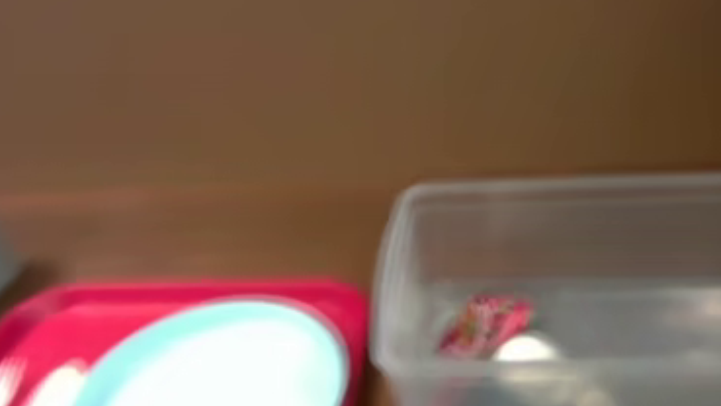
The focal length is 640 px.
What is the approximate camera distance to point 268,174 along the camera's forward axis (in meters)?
0.723

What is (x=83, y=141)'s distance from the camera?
0.733 metres

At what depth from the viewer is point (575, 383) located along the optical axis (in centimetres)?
29.5

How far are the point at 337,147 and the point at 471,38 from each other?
18.3 cm

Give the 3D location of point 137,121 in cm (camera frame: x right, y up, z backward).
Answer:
(-23.0, 8.3, -71.2)

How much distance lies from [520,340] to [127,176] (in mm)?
515

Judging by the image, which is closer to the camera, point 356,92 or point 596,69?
point 596,69

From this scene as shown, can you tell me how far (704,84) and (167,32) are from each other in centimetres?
52.8

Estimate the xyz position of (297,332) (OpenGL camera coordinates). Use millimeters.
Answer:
(-44, -96, -468)

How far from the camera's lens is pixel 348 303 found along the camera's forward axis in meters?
0.501

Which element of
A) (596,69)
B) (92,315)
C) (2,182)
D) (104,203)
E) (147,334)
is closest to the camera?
(147,334)

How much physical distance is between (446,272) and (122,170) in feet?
1.403

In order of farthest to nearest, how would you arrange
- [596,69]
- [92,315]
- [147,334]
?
[596,69] → [92,315] → [147,334]

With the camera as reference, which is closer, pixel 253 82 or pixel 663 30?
pixel 663 30

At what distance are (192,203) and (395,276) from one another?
37.0 cm

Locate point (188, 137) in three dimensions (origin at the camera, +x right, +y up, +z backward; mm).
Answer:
(-179, 68, -714)

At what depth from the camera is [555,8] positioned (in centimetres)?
58.7

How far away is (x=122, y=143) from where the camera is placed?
2.388ft

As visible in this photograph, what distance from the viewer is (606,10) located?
0.580 meters

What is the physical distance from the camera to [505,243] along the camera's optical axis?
46.2cm

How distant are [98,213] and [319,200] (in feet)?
0.763

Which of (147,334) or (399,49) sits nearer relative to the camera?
(147,334)

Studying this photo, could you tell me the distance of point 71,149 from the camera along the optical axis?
74.1 cm
